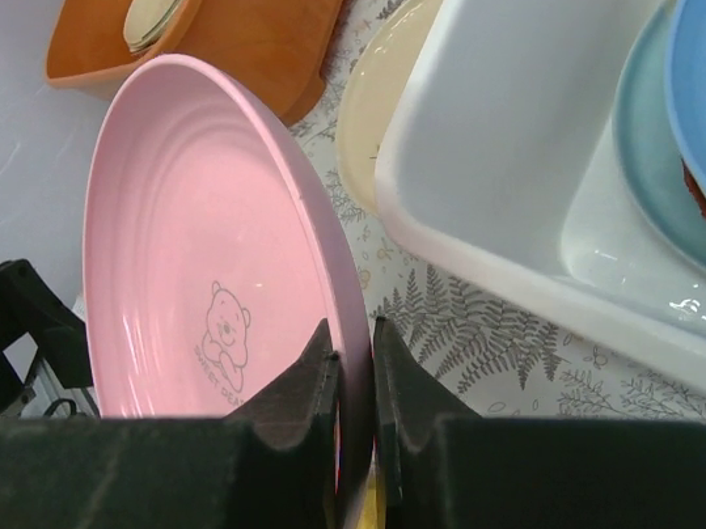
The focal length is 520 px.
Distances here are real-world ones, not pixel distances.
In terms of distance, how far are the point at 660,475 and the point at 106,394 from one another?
26.2 cm

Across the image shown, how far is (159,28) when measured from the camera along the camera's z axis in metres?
0.616

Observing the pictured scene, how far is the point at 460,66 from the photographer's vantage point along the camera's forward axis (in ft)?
0.722

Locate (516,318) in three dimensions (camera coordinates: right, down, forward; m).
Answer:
(0.108, 0.036, 0.338)

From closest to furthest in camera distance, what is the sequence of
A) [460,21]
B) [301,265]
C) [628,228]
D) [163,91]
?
[301,265]
[163,91]
[460,21]
[628,228]

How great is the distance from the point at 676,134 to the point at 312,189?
0.524ft

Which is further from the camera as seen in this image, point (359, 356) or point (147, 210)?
point (147, 210)

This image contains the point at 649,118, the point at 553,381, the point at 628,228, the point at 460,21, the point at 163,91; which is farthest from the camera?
the point at 553,381

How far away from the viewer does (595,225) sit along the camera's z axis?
29.8 cm

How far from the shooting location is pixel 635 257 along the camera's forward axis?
0.916 ft

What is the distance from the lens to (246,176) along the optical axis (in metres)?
0.176

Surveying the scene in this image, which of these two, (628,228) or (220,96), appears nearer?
(220,96)

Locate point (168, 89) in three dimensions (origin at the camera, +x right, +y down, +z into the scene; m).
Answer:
(-0.065, -0.062, 0.181)

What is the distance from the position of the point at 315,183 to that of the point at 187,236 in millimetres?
106

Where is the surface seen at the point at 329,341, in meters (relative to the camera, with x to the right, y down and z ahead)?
(-0.006, 0.018, 0.121)

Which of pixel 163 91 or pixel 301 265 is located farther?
pixel 163 91

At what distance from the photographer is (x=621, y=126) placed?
0.877ft

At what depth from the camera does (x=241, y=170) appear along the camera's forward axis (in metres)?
0.178

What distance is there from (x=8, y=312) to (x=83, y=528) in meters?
0.394

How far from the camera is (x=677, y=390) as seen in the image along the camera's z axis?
0.881ft

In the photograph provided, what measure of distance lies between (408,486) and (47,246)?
90.6cm

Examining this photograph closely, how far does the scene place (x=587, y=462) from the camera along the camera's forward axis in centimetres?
3.2

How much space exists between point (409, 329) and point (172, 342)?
202mm
